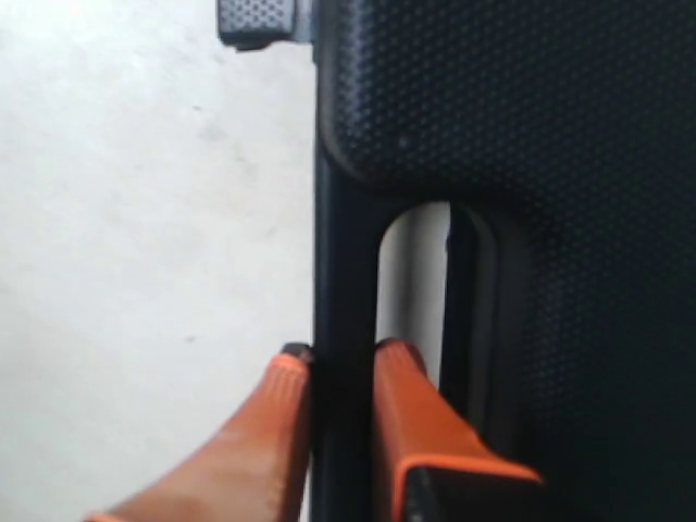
Question: Is it the case that pixel (184, 393) lies farther from the camera than pixel (339, 196)? Write 1 for yes and 0 for no.
Answer: 1

Question: How far does pixel (634, 440) lie from the point of view of this shot in cm? Leave out the unit.
Answer: 10.5

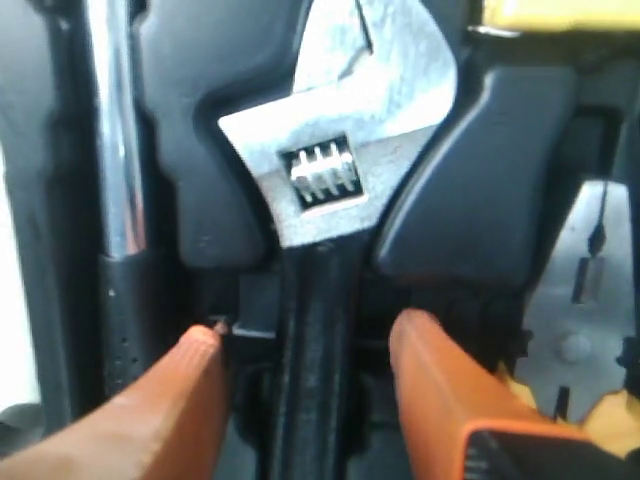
Question: Is it the case that pixel (126, 437) lies farther from the camera than the adjustable wrench at (335, 150)? Write 1 for yes and 0 for no.
Answer: 0

Question: How far does pixel (534, 284) lie from the point of view of this shot in cm? Leave out the unit.
Answer: 12.7

